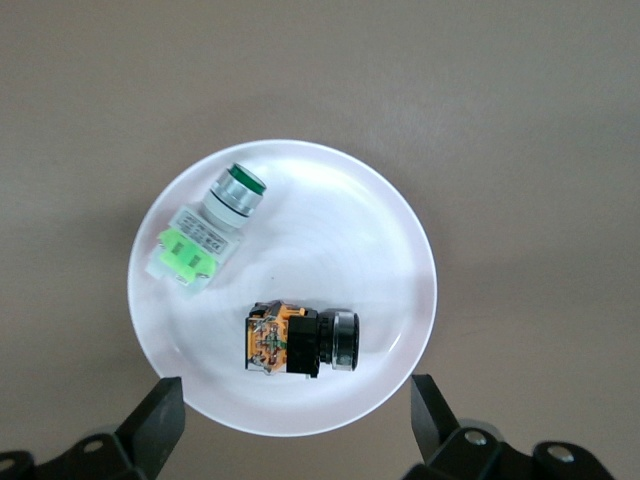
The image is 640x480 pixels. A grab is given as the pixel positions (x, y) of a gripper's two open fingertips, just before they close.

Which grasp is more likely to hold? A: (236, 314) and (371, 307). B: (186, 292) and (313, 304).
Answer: A

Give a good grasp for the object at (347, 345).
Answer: [[299, 376], [307, 290]]

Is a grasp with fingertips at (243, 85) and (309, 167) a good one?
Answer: No

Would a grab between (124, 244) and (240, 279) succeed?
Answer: Yes

